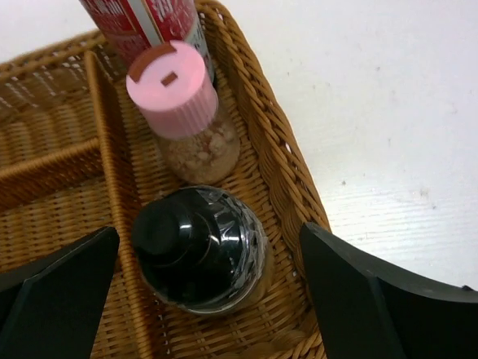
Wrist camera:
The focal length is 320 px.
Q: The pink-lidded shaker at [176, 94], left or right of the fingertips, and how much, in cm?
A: left by 1.8 centimetres
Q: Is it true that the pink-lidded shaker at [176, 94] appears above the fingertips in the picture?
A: yes
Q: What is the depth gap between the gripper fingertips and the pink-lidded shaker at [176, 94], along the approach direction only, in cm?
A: about 7.2 centimetres
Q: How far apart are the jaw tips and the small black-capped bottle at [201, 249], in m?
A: about 0.031 metres
